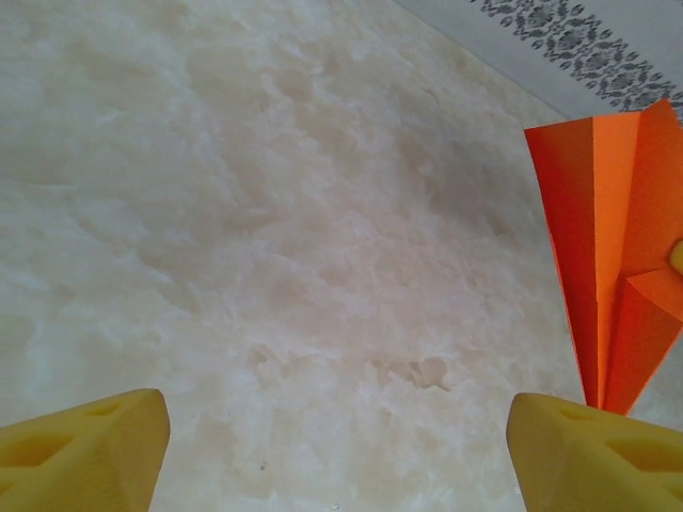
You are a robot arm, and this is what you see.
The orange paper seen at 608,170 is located 22 centimetres from the end effector's fingertips.
